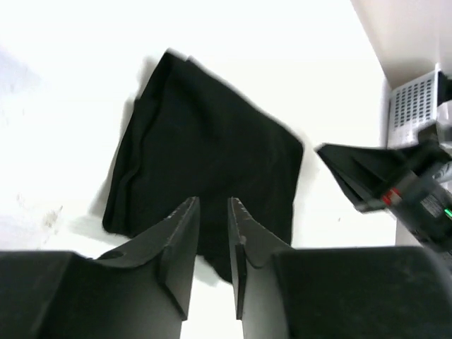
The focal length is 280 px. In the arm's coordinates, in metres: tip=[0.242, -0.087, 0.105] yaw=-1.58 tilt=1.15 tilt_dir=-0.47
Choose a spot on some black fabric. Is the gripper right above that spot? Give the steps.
Black fabric: pixel (195, 140)
Spot straight below the gripper: (134, 201)
Error right in the picture ≈ 0.061 m
Error up in the picture ≈ 0.055 m
Picture right, in the arm's axes = (cos(yaw), sin(yaw)) = (cos(-1.58), sin(-1.58)) = (-0.009, -1.000)
Picture up, in the arm's axes = (-sin(yaw), cos(yaw)) = (1.000, -0.009)
Move = error right × picture right + error up × picture up = 0.061 × (-0.009, -1.000) + 0.055 × (1.000, -0.009) = (0.054, -0.061) m
Goal = tip + move = (0.242, -0.087) + (0.054, -0.061) = (0.296, -0.148) m
Length of the move = √(0.054² + (-0.061)²) = 0.081 m
Lined up (within 0.02 m)? 0.081 ≥ 0.02, so no
